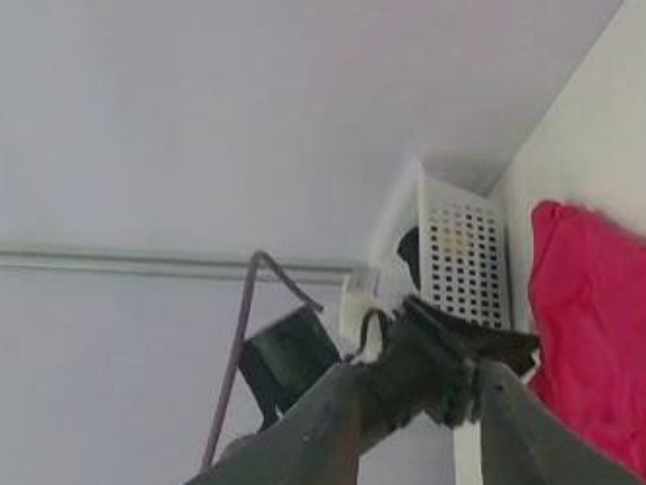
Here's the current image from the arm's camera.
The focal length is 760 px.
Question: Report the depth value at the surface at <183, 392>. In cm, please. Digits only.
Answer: 102.1

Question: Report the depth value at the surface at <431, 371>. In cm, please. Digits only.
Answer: 59.0

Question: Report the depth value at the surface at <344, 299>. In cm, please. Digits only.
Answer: 64.9

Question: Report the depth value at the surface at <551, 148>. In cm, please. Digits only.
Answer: 69.1

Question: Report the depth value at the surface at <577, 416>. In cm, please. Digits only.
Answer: 56.0

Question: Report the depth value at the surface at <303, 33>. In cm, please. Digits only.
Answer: 61.8

